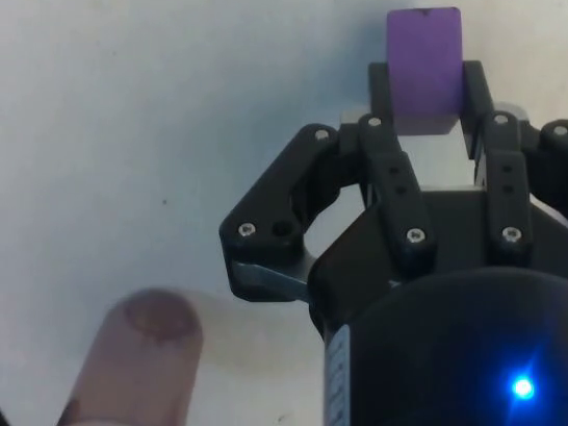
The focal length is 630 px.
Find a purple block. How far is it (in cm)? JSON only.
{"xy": [423, 38], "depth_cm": 21.7}
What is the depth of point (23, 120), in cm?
33.0
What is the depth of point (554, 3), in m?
0.281
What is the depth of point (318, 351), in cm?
44.1
